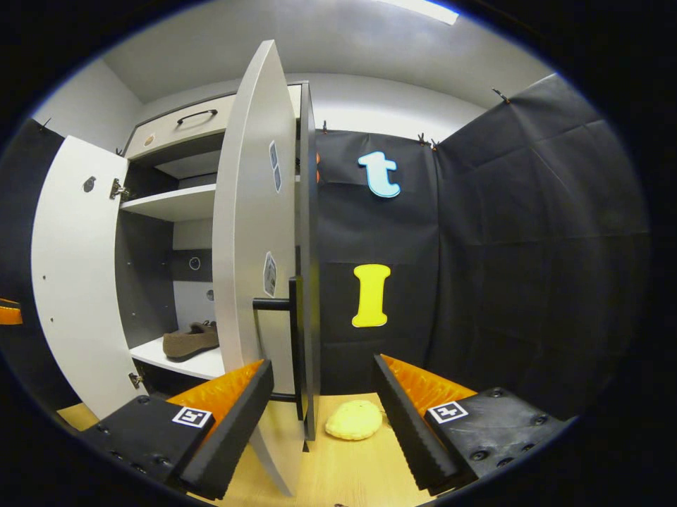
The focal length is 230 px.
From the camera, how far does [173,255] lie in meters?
0.63

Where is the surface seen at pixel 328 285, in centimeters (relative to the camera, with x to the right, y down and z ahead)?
(-3.6, 14.3, 87.5)

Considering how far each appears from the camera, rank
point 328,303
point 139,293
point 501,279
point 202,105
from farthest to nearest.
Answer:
point 328,303 → point 501,279 → point 139,293 → point 202,105

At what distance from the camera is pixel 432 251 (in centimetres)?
90.9

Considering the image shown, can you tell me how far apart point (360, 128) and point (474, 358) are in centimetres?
134.4

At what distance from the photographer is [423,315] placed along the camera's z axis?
0.88 metres

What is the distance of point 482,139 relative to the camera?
636mm

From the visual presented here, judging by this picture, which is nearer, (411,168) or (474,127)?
(474,127)

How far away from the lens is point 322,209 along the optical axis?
2.967 ft

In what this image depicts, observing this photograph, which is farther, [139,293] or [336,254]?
[336,254]

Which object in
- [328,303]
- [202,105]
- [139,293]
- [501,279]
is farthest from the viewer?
[328,303]

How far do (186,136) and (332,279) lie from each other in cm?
75.1

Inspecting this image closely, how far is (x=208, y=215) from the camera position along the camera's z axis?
0.62 meters

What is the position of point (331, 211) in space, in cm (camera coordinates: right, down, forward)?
(-2.8, -19.5, 90.5)

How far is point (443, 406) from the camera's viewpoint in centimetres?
6.4

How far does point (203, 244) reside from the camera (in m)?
0.64

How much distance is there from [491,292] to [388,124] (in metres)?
1.12

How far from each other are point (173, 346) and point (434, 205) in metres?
1.11

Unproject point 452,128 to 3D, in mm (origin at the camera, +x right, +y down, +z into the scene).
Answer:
(766, -922, 1106)

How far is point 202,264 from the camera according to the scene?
2.072 feet

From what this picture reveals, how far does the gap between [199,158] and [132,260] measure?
15.78 inches

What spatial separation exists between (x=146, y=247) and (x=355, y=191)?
2.716 feet

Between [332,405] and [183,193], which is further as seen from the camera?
[332,405]
